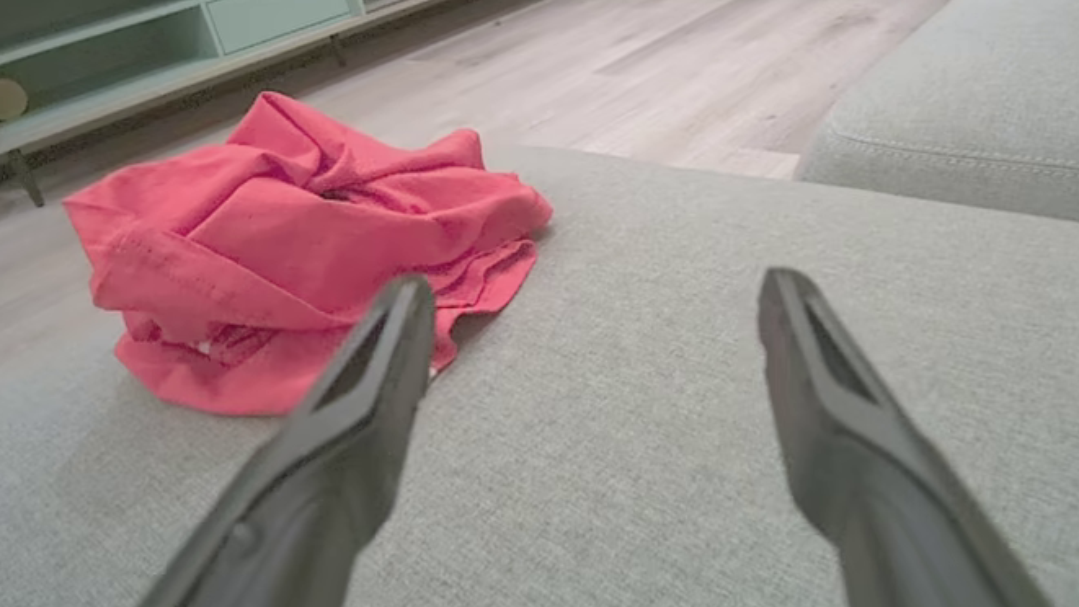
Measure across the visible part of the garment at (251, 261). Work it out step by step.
True size ~ 20.4 cm
Opposite edges: (98, 306), (521, 182)
Size in pixels = sqrt((521 - 98)**2 + (306 - 182)**2) = 441 px
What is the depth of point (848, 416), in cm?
8.2
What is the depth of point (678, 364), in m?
0.310
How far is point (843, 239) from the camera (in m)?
0.388
